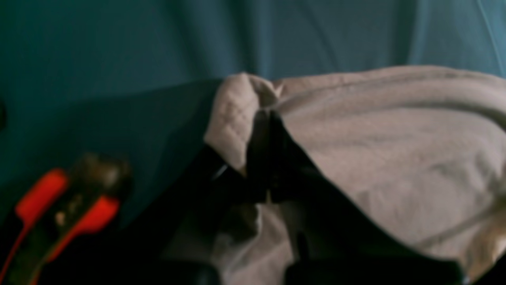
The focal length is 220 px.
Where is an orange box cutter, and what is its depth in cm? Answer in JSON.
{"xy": [67, 208], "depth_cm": 8.0}
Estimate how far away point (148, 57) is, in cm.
9.5
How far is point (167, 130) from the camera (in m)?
0.103
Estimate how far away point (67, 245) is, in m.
0.080
